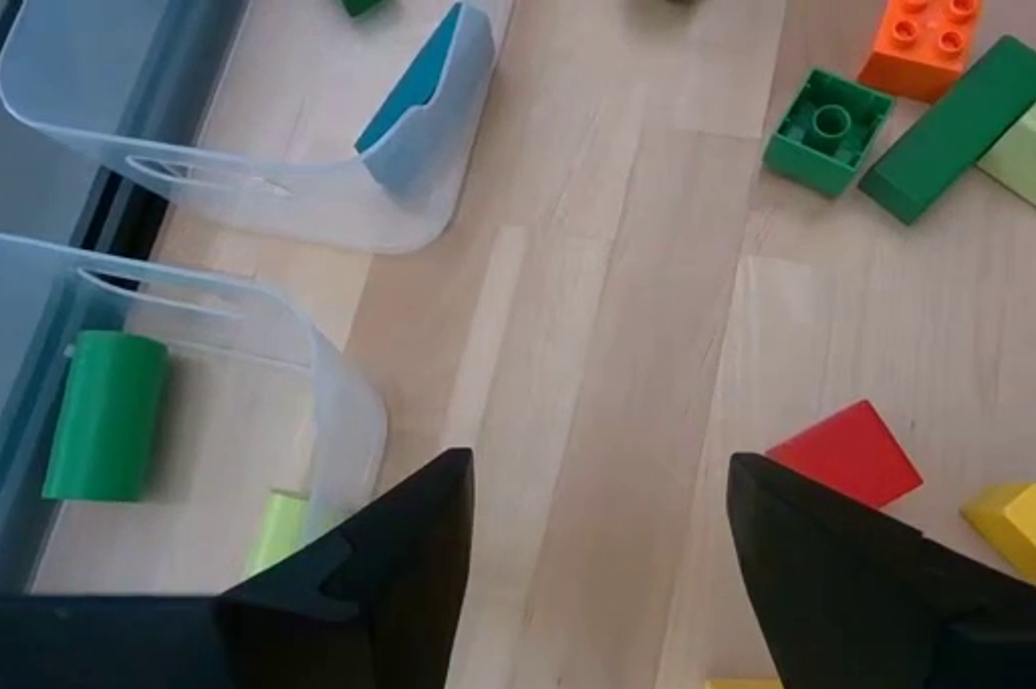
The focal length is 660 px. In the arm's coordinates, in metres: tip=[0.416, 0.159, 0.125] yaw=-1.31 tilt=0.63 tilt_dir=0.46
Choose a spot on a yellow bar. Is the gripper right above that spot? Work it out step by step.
Yellow bar: at (1018, 516)
Going straight down, the gripper lands at: (608, 517)
Offset right in the image ≈ 0.124 m
Offset up in the image ≈ -0.002 m
Image right, in the arm's axes = (cos(yaw), sin(yaw)) = (cos(-1.31), sin(-1.31)) = (0.258, -0.966)
Image up, in the arm's axes = (-sin(yaw), cos(yaw)) = (0.966, 0.258)
Move = offset right × image right + offset up × image up = 0.124 × (0.258, -0.966) + (-0.002) × (0.966, 0.258) = (0.030, -0.120) m
New position = tip + move = (0.416, 0.159) + (0.030, -0.120) = (0.446, 0.039) m
Distance to move = √(0.030² + (-0.120)²) = 0.124 m
Lined up (within 0.02 m)? 0.124 ≥ 0.02, so no
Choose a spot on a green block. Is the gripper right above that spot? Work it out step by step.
Green block: at (960, 127)
Going straight down, the gripper lands at: (608, 517)
Offset right in the image ≈ 0.131 m
Offset up in the image ≈ 0.135 m
Image right, in the arm's axes = (cos(yaw), sin(yaw)) = (cos(-1.31), sin(-1.31)) = (0.258, -0.966)
Image up, in the arm's axes = (-sin(yaw), cos(yaw)) = (0.966, 0.258)
Move = offset right × image right + offset up × image up = 0.131 × (0.258, -0.966) + 0.135 × (0.966, 0.258) = (0.164, -0.092) m
New position = tip + move = (0.416, 0.159) + (0.164, -0.092) = (0.580, 0.067) m
Distance to move = √(0.164² + (-0.092)²) = 0.188 m
Lined up (within 0.02 m)? 0.188 ≥ 0.02, so no
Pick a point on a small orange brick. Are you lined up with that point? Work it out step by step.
Small orange brick: at (916, 63)
Going straight down, the gripper lands at: (608, 517)
Offset right in the image ≈ 0.118 m
Offset up in the image ≈ 0.160 m
Image right, in the arm's axes = (cos(yaw), sin(yaw)) = (cos(-1.31), sin(-1.31)) = (0.258, -0.966)
Image up, in the arm's axes = (-sin(yaw), cos(yaw)) = (0.966, 0.258)
Move = offset right × image right + offset up × image up = 0.118 × (0.258, -0.966) + 0.160 × (0.966, 0.258) = (0.185, -0.073) m
New position = tip + move = (0.416, 0.159) + (0.185, -0.073) = (0.601, 0.086) m
Distance to move = √(0.185² + (-0.073)²) = 0.199 m
Lined up (within 0.02 m)? 0.199 ≥ 0.02, so no
